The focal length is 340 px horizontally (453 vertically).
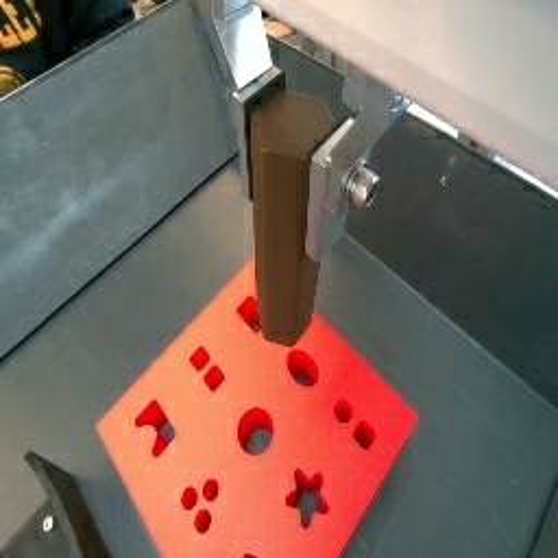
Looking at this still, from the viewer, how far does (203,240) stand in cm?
50.5

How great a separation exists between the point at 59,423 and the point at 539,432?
0.534 metres

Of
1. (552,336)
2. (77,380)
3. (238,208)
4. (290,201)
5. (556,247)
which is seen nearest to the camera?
(290,201)

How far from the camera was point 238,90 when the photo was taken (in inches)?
5.11

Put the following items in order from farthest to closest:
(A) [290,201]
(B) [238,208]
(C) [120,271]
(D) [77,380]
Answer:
1. (B) [238,208]
2. (C) [120,271]
3. (D) [77,380]
4. (A) [290,201]

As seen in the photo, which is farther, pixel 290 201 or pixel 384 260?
pixel 384 260

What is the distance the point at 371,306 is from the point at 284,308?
29.5 cm

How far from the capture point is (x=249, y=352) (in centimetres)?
36.7

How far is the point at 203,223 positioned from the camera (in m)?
0.520

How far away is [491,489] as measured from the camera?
0.337 metres

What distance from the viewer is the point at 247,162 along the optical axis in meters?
0.141

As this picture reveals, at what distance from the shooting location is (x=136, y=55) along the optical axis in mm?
509

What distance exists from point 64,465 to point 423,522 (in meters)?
0.382

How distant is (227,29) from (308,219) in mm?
58

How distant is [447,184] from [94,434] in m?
0.436

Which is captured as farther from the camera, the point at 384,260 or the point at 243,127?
the point at 384,260

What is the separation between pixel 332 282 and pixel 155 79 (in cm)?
35.6

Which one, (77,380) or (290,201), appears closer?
(290,201)

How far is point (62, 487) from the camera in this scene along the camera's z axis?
324mm

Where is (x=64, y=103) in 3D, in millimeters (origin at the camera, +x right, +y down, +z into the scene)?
(-290, -183, 469)

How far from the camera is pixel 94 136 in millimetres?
485

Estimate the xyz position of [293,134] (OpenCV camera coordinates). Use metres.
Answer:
(0.007, -0.040, 0.124)

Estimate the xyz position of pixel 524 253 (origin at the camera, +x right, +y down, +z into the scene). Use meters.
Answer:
(0.238, -0.018, 0.319)
